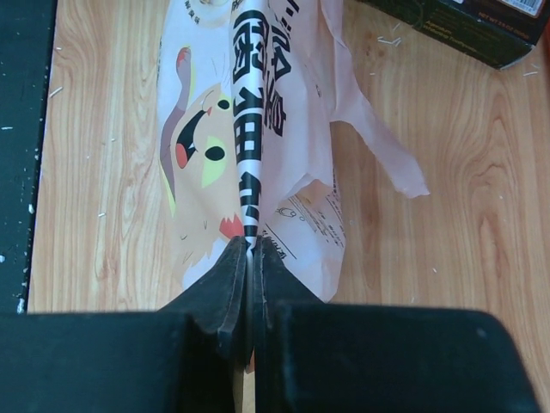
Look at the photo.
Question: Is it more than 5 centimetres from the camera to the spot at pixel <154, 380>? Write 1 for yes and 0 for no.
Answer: 0

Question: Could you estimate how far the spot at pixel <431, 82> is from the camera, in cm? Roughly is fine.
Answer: 31

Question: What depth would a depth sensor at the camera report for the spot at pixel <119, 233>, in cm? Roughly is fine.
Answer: 28

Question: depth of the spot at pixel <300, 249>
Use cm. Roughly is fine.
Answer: 17

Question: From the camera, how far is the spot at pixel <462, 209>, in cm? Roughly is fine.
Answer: 30

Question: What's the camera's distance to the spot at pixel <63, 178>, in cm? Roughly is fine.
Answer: 28

